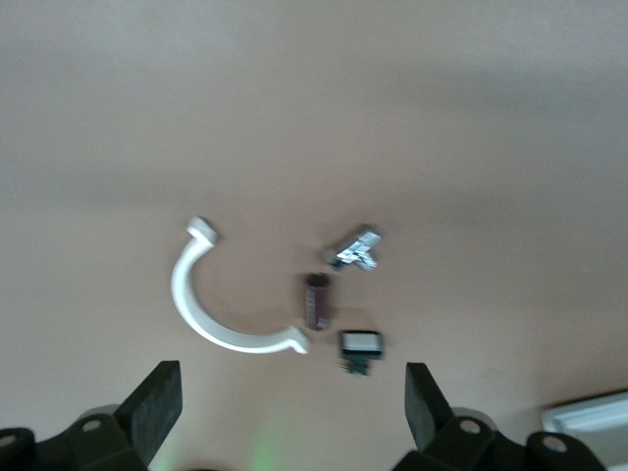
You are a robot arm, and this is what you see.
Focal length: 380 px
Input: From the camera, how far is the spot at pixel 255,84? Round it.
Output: approximately 34 centimeters
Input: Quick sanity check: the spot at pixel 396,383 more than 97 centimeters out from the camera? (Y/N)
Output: N
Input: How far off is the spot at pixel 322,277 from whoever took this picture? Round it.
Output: approximately 42 centimeters
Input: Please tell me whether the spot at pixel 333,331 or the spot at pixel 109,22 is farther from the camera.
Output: the spot at pixel 333,331
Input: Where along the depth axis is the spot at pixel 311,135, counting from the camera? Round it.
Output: approximately 36 centimeters
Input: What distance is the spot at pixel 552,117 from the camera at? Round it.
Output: approximately 35 centimeters
